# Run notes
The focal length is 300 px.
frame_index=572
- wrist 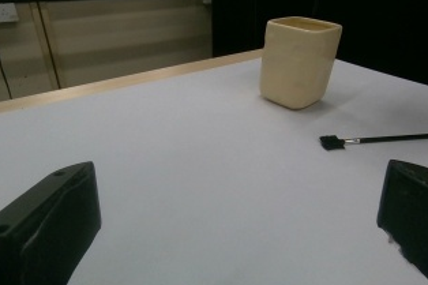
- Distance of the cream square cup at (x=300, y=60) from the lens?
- 38.3 centimetres
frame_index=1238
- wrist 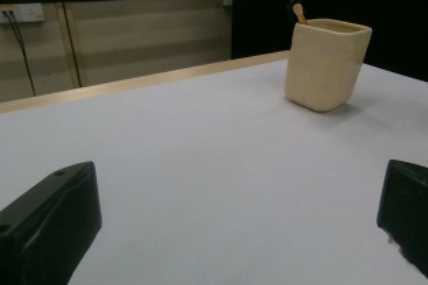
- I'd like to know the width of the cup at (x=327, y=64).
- 9.8 centimetres
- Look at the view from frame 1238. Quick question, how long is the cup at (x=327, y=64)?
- 13.8 centimetres
